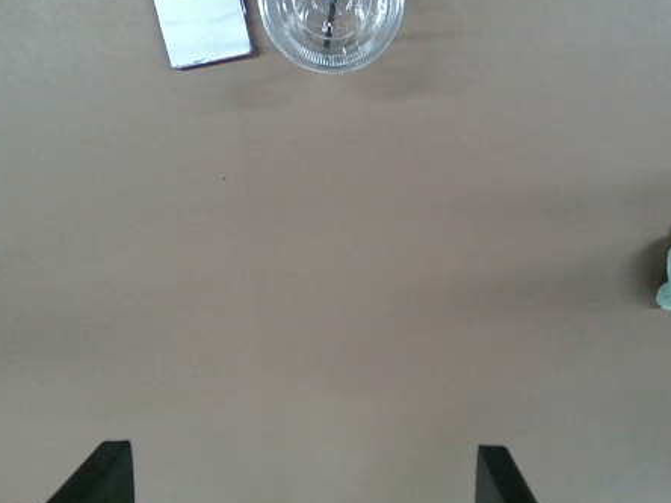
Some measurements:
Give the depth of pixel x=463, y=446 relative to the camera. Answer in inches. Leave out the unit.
25.6

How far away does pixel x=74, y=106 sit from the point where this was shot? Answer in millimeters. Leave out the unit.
546

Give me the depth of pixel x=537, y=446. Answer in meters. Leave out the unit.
0.652

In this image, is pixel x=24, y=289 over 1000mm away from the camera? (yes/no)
no

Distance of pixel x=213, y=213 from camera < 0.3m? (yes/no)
no

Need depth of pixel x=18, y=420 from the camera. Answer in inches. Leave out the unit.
25.1

